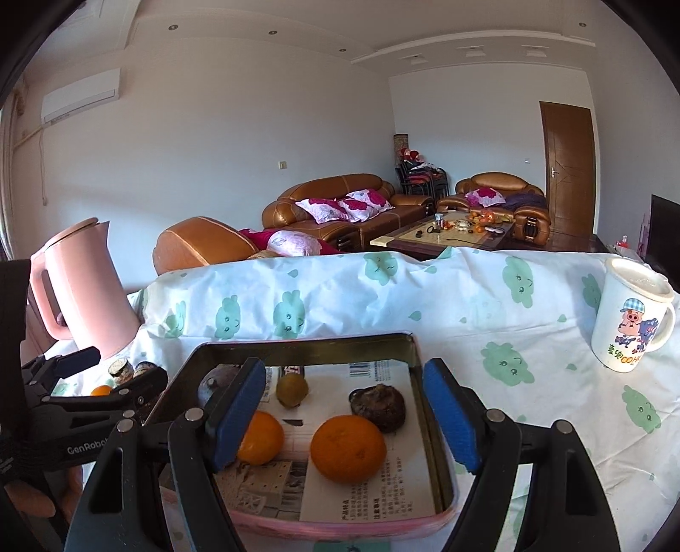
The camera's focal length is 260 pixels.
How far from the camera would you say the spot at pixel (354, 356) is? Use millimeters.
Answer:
Approximately 225 mm.
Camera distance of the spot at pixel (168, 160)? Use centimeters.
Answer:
That's 173.9 cm.
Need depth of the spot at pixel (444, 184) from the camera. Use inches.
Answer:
150.4 in or so.
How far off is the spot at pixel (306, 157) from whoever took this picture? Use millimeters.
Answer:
It's about 2873 mm away.
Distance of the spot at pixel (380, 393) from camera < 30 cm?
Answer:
Yes
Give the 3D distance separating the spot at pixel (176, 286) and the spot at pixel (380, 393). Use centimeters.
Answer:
Around 35.6 cm, point to point.
